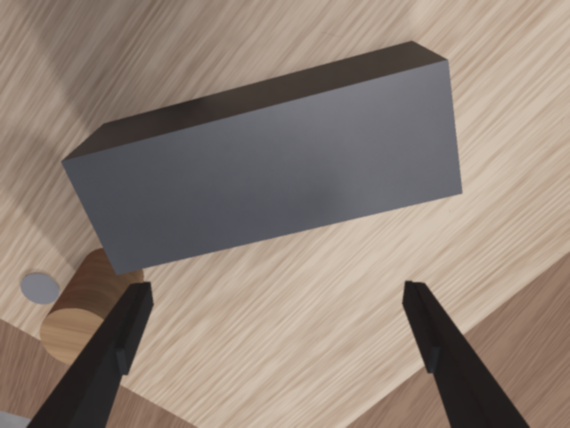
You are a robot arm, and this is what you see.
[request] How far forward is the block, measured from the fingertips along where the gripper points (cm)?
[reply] 7.9
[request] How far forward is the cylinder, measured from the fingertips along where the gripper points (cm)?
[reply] 7.9
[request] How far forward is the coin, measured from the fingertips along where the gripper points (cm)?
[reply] 12.9
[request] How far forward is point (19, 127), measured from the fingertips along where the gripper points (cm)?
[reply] 13.2
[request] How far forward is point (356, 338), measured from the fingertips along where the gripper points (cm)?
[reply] 13.2
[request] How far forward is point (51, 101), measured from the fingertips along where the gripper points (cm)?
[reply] 13.2
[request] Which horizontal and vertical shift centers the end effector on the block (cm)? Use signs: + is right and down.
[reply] [-0.3, -0.8]
